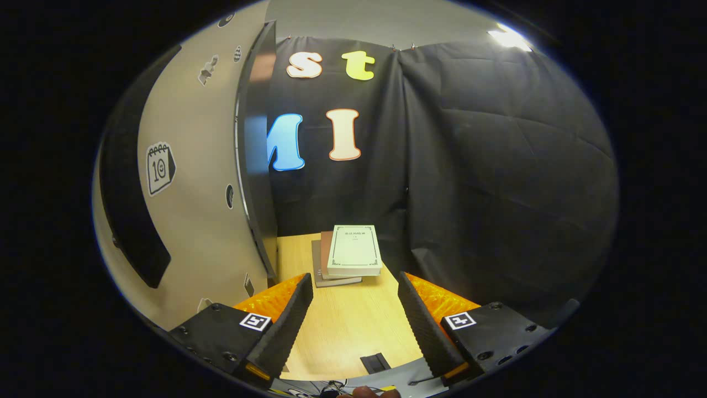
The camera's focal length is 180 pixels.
Of the spot at (x=307, y=322) and the spot at (x=439, y=94), the one in front from the camera's view is the spot at (x=307, y=322).
From the spot at (x=370, y=86) to the spot at (x=307, y=322) it is 47.6 inches.
Judging by eye, the spot at (x=417, y=261) is 32.7 inches from the camera.
The estimated depth of the spot at (x=312, y=135) from the camera is 29.9 inches.
The camera is separated from the spot at (x=326, y=226) by 36.5 inches.
